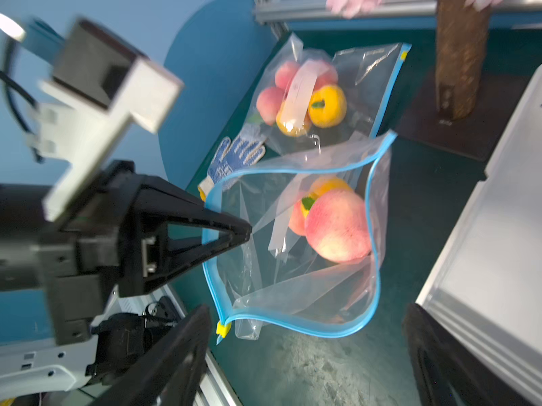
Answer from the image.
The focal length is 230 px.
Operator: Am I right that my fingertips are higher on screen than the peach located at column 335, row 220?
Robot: no
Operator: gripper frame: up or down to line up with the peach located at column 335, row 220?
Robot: down
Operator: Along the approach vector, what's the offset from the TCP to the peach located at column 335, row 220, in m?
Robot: 0.151
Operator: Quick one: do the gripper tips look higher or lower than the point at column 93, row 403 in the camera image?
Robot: higher
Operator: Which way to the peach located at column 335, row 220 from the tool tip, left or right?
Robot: right
